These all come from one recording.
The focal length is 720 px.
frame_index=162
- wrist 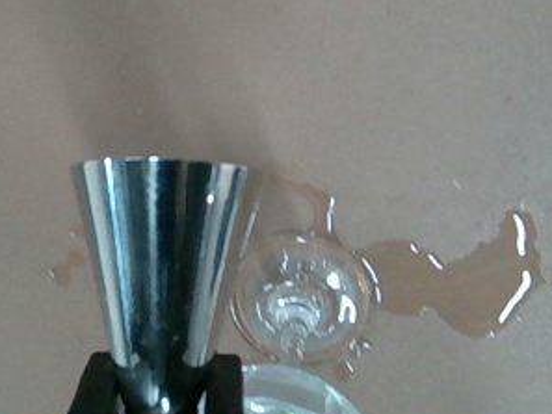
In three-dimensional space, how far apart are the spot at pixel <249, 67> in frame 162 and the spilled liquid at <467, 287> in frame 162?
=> 143 millimeters
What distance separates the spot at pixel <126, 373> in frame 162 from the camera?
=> 143 millimeters
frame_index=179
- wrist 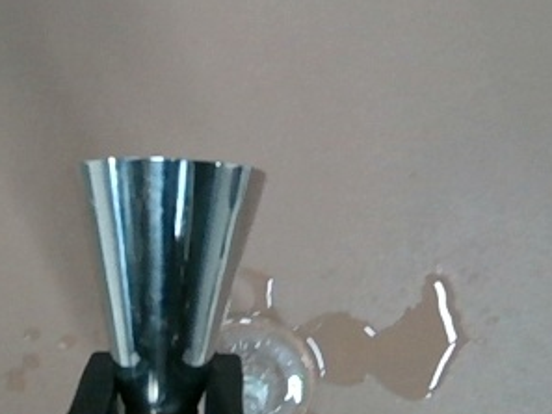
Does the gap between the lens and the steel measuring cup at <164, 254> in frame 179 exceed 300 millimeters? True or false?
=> False
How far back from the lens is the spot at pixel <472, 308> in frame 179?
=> 370 millimeters
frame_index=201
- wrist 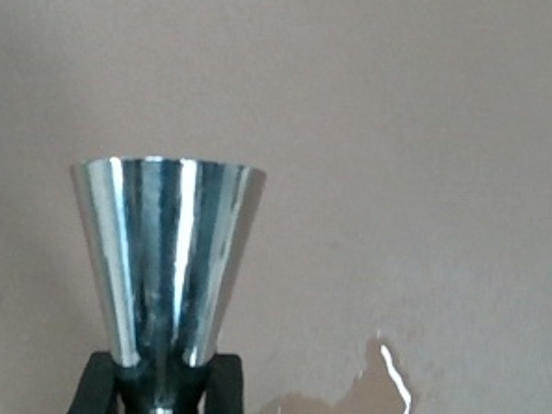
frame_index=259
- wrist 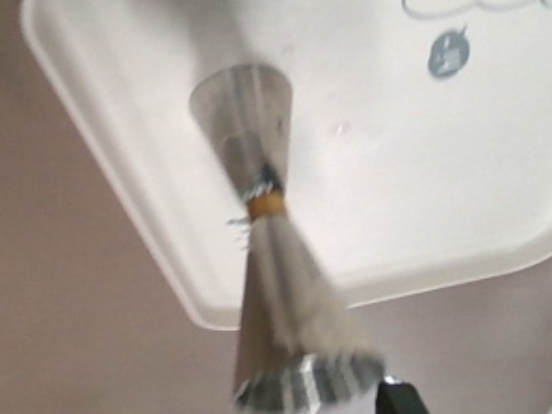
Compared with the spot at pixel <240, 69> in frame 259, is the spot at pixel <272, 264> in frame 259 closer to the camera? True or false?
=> True
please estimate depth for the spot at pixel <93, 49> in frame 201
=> 365 millimeters
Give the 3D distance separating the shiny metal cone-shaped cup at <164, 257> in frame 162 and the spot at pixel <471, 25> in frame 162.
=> 219 millimeters
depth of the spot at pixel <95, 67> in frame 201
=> 365 millimeters
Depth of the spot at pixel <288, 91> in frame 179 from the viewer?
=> 355 millimeters
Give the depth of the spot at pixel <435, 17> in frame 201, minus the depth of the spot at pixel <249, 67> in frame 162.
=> 53 millimeters
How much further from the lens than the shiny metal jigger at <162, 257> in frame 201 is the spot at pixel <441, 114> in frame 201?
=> 239 millimeters
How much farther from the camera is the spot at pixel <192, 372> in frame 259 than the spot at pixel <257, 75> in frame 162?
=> 222 millimeters
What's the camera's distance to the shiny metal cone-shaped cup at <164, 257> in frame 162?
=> 135 millimeters
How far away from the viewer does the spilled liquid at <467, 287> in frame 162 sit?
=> 346 millimeters
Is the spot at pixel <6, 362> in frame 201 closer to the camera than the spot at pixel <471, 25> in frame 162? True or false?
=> False
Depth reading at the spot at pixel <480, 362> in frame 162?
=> 357 millimeters
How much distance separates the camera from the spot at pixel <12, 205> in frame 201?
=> 362 millimeters
